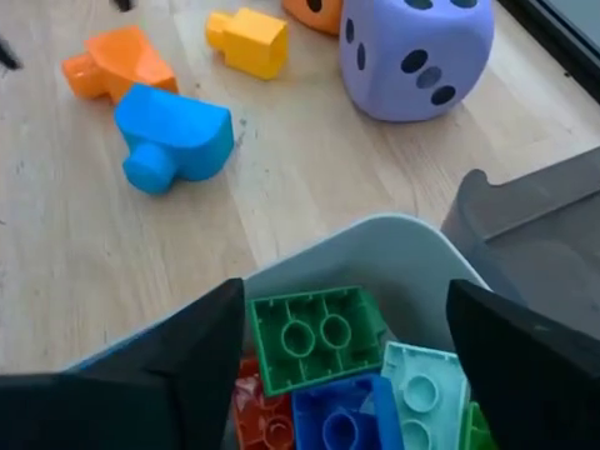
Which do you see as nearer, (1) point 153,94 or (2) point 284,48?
(1) point 153,94

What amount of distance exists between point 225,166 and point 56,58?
0.162 meters

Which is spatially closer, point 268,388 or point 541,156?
point 268,388

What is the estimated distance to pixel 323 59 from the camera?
0.316 meters

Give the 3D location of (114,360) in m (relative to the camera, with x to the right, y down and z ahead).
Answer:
(-0.030, 0.022, 0.065)

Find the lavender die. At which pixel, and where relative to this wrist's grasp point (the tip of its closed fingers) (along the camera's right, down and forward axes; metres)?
(415, 54), offset (0.054, -0.119, 0.126)

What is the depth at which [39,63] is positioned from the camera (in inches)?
11.57

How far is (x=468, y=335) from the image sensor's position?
0.093 m

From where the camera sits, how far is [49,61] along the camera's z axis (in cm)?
29.5

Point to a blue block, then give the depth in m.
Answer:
(173, 134), 0.226 m

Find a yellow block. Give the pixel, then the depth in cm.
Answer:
(249,39), 27.7 cm

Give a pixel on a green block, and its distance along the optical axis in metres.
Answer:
(311,336), 0.142 metres

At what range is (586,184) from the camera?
0.242 m

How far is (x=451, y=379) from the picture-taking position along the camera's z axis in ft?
0.463

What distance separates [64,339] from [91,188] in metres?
0.090

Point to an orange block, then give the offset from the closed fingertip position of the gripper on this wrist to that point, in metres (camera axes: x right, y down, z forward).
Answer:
(111, 63), offset (-0.132, -0.121, 0.147)

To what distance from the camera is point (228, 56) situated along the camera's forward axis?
29.6 cm

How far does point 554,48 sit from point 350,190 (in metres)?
0.242

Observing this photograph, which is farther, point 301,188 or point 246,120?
point 246,120

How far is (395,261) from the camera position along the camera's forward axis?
169 millimetres

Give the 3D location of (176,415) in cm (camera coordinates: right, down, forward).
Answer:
(-1.9, 3.0, 6.4)

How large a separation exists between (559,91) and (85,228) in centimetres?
35.6
